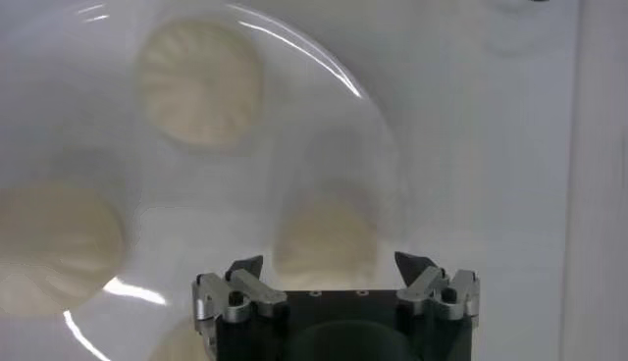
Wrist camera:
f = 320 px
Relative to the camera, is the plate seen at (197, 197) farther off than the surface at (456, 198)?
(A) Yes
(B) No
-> (B)
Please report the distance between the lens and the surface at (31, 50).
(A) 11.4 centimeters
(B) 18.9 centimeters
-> (B)
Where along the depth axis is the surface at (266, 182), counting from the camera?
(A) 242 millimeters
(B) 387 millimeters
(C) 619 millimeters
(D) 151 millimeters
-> (A)
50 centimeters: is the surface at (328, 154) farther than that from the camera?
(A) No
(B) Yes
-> (A)
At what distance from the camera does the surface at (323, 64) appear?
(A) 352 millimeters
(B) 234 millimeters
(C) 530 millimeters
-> (B)
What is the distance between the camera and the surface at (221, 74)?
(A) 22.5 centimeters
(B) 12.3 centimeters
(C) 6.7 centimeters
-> (A)
